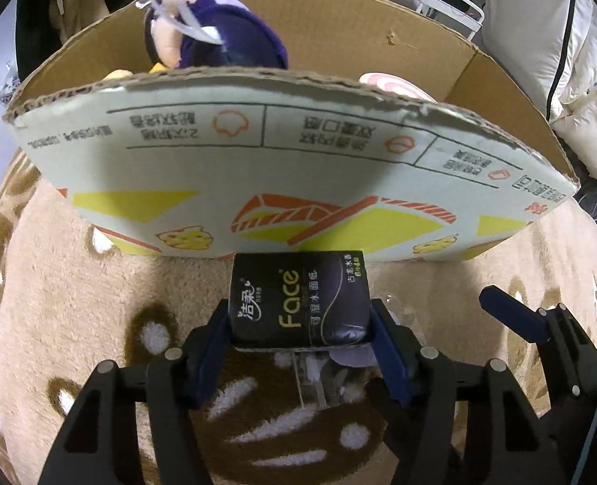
Q: Of the two, the surface at x=180, y=335 and the surface at x=438, y=258, which is closest to the camera?
A: the surface at x=438, y=258
B: the surface at x=180, y=335
A: B
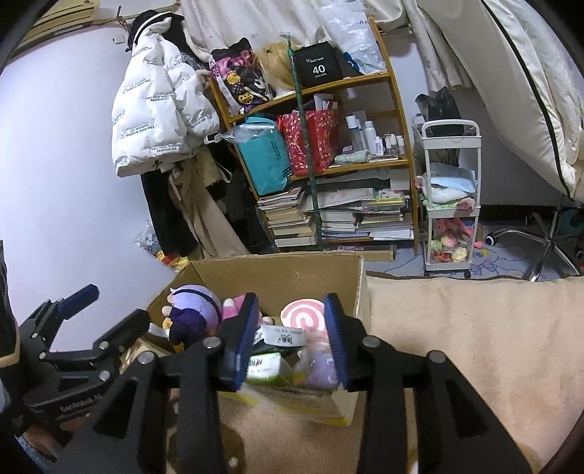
Q: Of the two, the surface at x=464, y=192 and the surface at x=180, y=142, which is closest to the camera?
A: the surface at x=180, y=142
B: the surface at x=464, y=192
A: B
